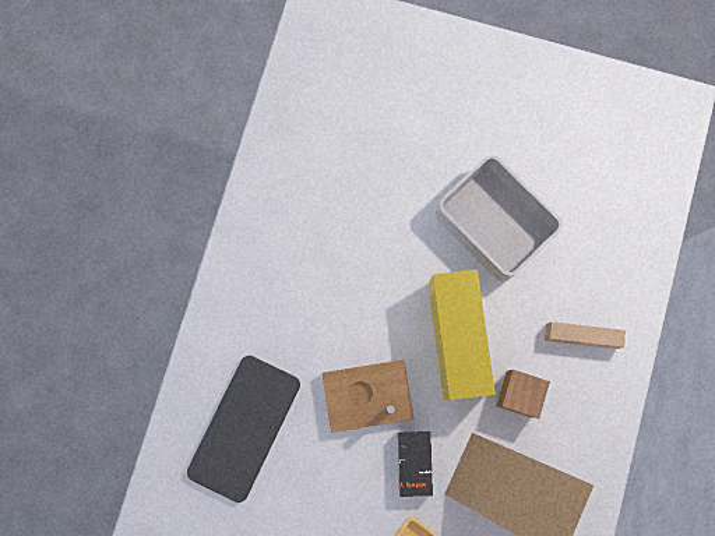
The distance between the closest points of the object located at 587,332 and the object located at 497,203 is 6.2 cm.
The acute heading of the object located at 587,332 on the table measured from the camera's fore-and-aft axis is 84 deg.
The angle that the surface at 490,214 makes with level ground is 0 deg.
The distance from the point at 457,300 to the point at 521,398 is 12.2 cm.
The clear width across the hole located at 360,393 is 2.6 cm.
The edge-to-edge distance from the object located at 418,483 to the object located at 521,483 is 1.4 cm.
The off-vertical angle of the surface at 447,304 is 90 deg.
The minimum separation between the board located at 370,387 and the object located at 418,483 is 1.1 cm.
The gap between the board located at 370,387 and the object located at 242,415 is 2.5 cm.
